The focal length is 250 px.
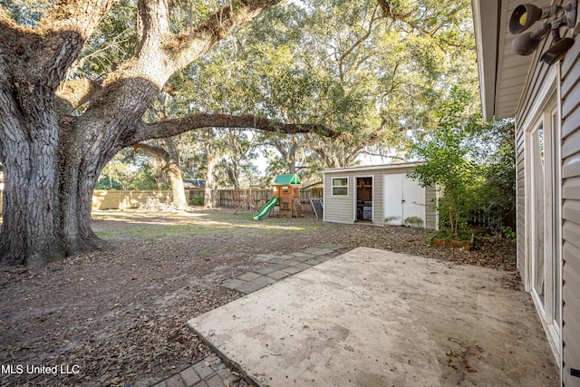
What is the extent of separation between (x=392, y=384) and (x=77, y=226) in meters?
5.26

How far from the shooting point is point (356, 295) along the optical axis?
8.64 ft

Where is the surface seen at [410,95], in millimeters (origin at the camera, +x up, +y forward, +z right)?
(3859, 9703, 4770)

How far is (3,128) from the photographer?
11.2 ft

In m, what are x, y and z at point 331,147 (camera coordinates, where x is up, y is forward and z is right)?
(2.83, 15.09, 2.53)

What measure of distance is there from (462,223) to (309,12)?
10.2 m

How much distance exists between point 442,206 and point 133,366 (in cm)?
600

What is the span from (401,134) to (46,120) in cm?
1234

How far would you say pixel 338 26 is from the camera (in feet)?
34.4

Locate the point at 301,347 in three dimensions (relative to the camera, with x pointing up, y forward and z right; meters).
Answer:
(-1.10, 1.76, 0.08)

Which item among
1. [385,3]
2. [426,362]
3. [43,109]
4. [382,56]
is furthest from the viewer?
[382,56]

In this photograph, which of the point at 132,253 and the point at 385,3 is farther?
the point at 385,3

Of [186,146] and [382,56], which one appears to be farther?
[186,146]

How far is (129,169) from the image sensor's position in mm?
25359

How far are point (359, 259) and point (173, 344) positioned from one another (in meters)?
2.99

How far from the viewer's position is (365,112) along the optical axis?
8.57m

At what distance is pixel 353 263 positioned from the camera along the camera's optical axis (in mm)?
3861

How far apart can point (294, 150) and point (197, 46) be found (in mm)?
11778

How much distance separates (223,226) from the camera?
28.3 feet

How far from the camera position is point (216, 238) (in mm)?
6195

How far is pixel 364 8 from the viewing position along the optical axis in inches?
363

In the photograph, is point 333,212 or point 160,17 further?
point 333,212

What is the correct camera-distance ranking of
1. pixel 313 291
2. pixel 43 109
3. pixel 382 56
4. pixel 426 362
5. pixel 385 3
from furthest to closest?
pixel 382 56
pixel 385 3
pixel 43 109
pixel 313 291
pixel 426 362
